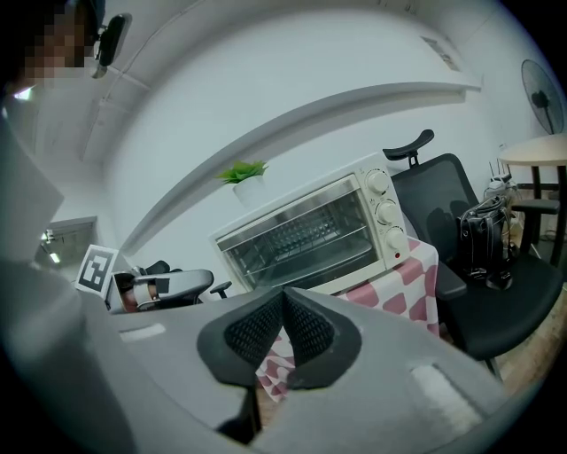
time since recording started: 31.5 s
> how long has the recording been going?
it's been going for 31.5 seconds.
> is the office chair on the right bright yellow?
no, it's black
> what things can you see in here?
toaster oven, potted plant, office chair, black bag, checkered cloth, round table, fan, gripper
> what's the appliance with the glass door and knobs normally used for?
it's normally used for baking, toasting or heating up food.
> what depth is the point at (302,317) at
In m, please.
0.078 m.
> How far is the toaster oven at (310,235) to the potted plant at (246,181)? In m, please.
0.303 m.
> How do the toaster oven at (310,235) and the potted plant at (246,181) compare, which is closer to the camera?
The potted plant.
